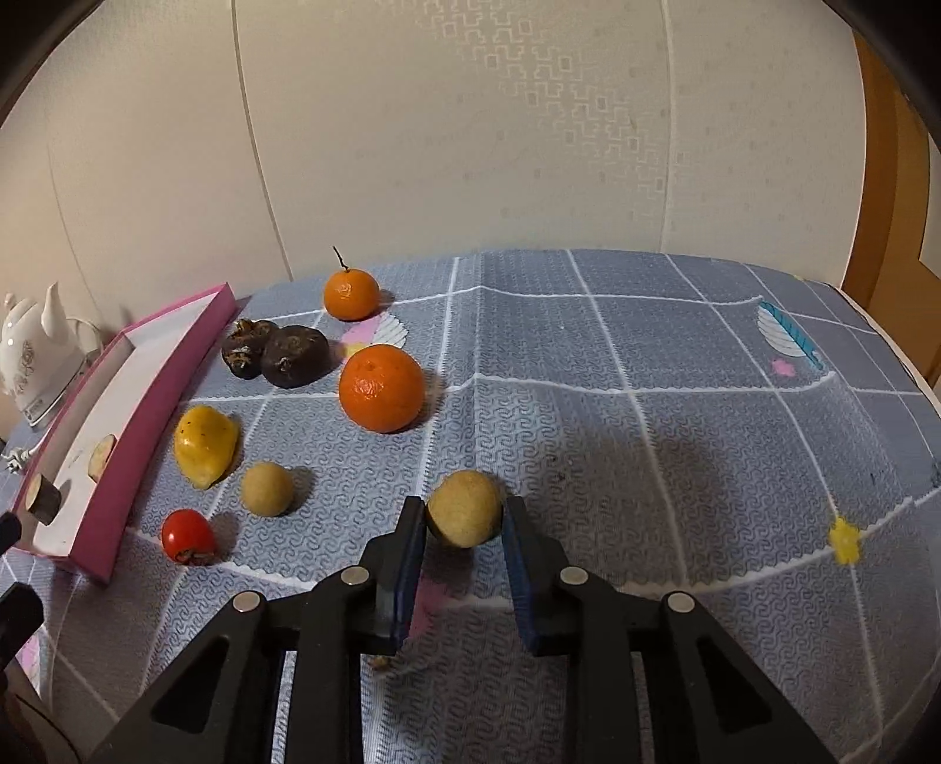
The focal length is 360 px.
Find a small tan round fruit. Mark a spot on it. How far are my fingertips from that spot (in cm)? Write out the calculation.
Where the fingertips would meet: pixel (466, 509), depth ≈ 12.9 cm
Small tan round fruit: pixel (465, 515), depth ≈ 10.8 cm
Forward = object depth - fingertip depth = 10.8 - 12.9 = -2.1 cm
Right of the fingertips ≈ 0.0 cm
Down from the fingertips ≈ -0.4 cm
Total distance = √(forward² + right² + down²) = √((-2.1)² + 0.0² + (-0.4)²) = 2.1 cm
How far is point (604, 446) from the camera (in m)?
0.148
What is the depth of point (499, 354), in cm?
19.9
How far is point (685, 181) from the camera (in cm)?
25.1
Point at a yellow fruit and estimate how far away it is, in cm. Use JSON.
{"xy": [204, 445], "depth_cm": 14.5}
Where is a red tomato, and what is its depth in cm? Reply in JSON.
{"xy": [187, 536], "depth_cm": 10.8}
